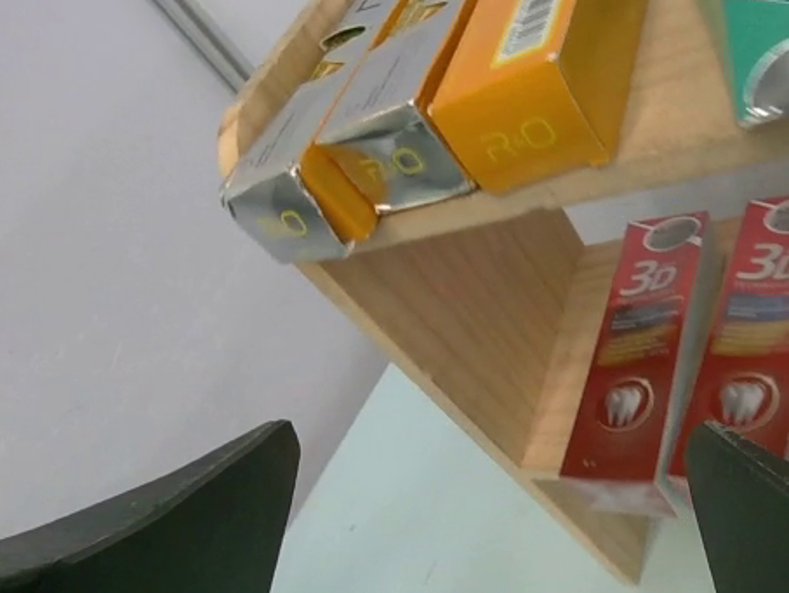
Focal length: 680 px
I'd like to know the width of the red toothpaste carton at (663,291). I need it in centimeters. No need to be exact.
It measures about 6 cm.
